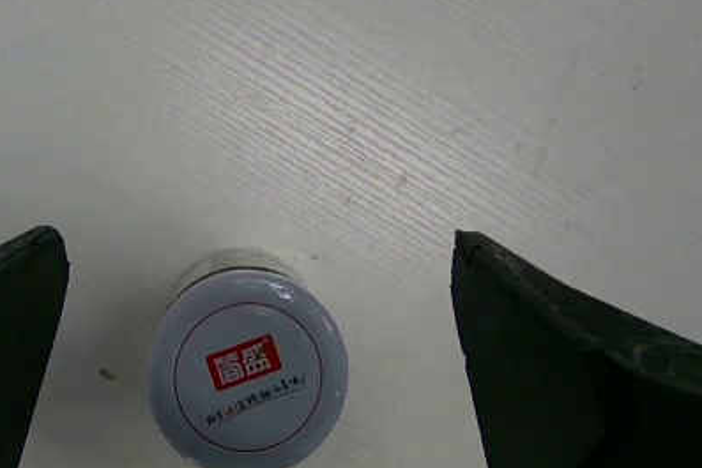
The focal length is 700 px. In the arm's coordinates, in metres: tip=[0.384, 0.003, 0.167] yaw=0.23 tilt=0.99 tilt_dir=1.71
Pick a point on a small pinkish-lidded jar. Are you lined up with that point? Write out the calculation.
Small pinkish-lidded jar: at (248, 373)
Going straight down, the gripper lands at: (223, 240)
Error right in the image ≈ 0.003 m
Error up in the image ≈ -0.039 m
Image right, in the arm's axes = (cos(yaw), sin(yaw)) = (cos(0.23), sin(0.23)) = (0.974, 0.228)
Image up, in the arm's axes = (-sin(yaw), cos(yaw)) = (-0.228, 0.974)
Move = error right · image right + error up · image up = 0.003 · (0.974, 0.228) + (-0.039) · (-0.228, 0.974) = (0.012, -0.037) m
Target = tip + move = (0.384, 0.003) + (0.012, -0.037) = (0.396, -0.034) m
Length of the move = √(0.012² + (-0.037)²) = 0.039 m
Lined up (within 0.02 m)? 0.039 ≥ 0.02, so no
